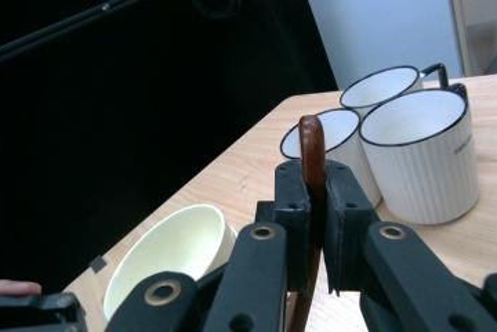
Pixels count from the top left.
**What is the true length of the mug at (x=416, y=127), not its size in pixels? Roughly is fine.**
Approximately 119 millimetres.

